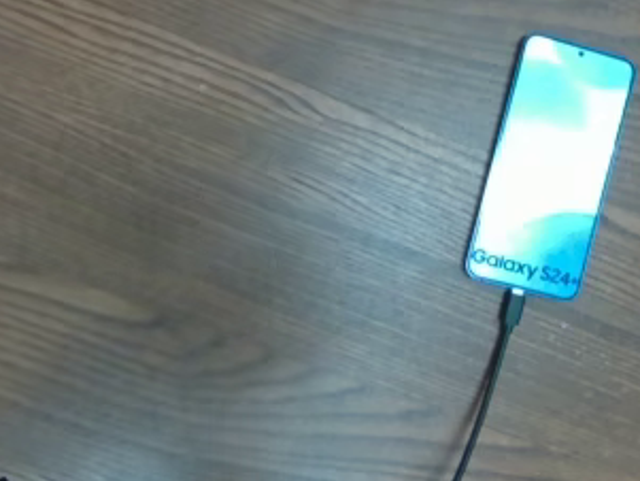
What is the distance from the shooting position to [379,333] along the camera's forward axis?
17.05 inches

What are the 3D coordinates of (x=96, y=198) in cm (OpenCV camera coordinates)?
(-13.4, -2.5, 42.0)

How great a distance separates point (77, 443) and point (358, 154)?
9.71 inches

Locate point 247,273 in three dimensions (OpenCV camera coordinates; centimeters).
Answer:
(-4.4, 2.0, 42.7)

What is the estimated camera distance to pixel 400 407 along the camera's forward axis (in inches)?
17.14

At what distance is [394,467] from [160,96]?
0.272 meters

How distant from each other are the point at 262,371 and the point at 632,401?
241 millimetres

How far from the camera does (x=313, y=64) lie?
42.5cm

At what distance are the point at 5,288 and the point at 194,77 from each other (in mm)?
170

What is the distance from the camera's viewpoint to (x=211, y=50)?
42.1 centimetres

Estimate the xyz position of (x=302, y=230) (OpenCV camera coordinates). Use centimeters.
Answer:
(-1.0, -0.6, 42.8)

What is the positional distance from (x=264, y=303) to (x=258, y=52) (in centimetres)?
15.3

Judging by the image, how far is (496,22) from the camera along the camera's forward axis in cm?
43.2

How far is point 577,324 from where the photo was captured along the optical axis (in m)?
0.441

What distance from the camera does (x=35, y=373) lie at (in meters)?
0.421

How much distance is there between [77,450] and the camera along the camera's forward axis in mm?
424

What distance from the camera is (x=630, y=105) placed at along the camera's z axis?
43.9 cm

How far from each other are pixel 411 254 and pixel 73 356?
0.709 ft
